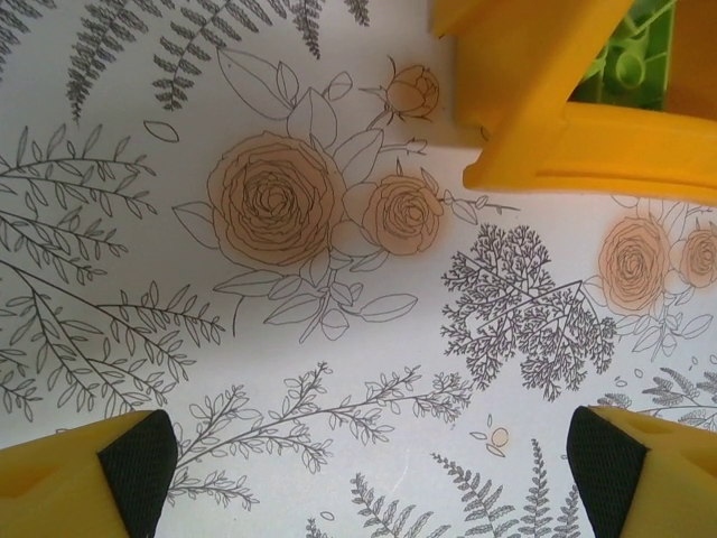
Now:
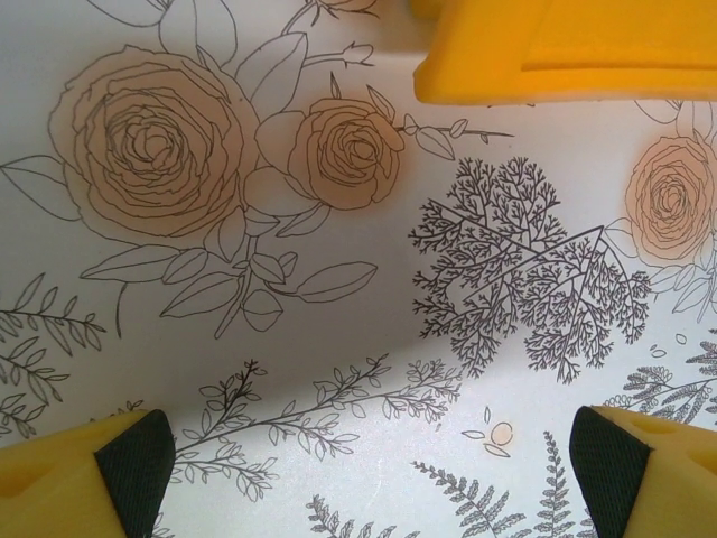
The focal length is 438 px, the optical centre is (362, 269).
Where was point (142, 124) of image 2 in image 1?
[268, 185]
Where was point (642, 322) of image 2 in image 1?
[609, 357]
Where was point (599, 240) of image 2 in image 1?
[579, 291]
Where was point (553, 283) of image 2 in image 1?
[544, 321]
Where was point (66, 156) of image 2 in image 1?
[216, 203]
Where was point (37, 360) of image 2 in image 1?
[176, 348]
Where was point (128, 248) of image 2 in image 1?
[248, 271]
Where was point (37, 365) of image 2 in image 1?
[175, 352]
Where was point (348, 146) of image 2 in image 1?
[405, 209]
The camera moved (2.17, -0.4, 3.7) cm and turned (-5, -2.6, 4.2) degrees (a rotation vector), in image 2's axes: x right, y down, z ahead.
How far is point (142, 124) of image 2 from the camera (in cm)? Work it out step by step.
Same point in image 1: (268, 185)
Lens distortion: small
With the camera's turn undone = (268, 185) rotated by (5, 2.6, -4.2) degrees = (280, 152)
Parallax in x = 280 − 142 = 138 px
Pixels from centre = 280 − 362 = -82 px
Depth = (focal length × move right − pixels from centre × move ahead) / parallax = (438 × 2.17 − (-82) × 3.7) / 138 = (950.46 − (-303.4)) / 138 = 1253.86 / 138 = 9.1 cm
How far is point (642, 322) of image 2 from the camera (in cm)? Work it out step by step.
Same point in image 1: (609, 357)
Lens distortion: small
With the camera's turn undone = (609, 357) rotated by (5, 2.6, -4.2) degrees = (637, 300)
Parallax in y = 300 − 322 = -22 px
Pixels from centre = 300 − 269 = 31 px
Depth = (focal length × move down − pixels from centre × move ahead) / parallax = (438 × (-0.4) − 31 × 3.7) / (-22) = (-175.2 − 114.7) / (-22) = -289.9 / (-22) = 13.2 cm
